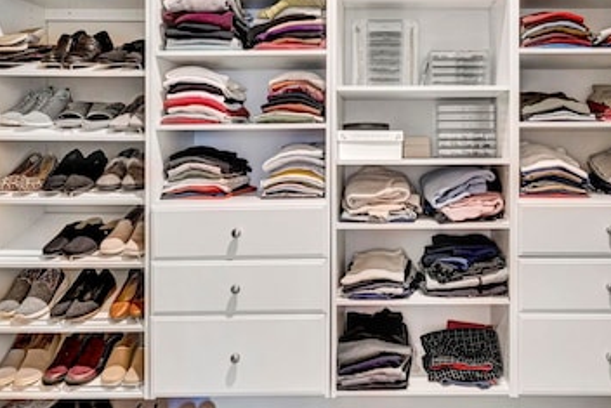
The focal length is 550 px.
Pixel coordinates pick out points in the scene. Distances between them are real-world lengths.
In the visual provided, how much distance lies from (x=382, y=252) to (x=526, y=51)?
94 centimetres

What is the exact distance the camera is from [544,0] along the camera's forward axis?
1.98 metres

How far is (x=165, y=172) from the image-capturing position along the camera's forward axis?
6.83 ft

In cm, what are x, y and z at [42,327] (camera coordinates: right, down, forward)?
(-90, 41, 213)

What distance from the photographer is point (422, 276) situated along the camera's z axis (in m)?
2.11

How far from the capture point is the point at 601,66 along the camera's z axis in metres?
2.03

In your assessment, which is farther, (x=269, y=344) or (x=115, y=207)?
(x=115, y=207)

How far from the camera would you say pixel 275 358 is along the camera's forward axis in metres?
1.99

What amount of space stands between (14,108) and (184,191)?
74 cm

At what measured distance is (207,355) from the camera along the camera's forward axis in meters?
2.03

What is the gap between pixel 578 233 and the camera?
1.82 metres

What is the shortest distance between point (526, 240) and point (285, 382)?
97 centimetres

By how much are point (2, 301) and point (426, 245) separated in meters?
1.59

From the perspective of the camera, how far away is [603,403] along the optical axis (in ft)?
6.93

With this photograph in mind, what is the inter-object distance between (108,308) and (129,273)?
0.17m

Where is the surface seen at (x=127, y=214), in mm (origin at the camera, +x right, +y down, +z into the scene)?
(-696, 29, 2342)

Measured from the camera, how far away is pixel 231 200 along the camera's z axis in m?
2.02

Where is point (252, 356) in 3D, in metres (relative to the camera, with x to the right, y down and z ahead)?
(-0.17, 0.52, 2.01)

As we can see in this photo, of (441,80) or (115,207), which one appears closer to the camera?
(441,80)

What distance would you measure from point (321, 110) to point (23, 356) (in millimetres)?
1423
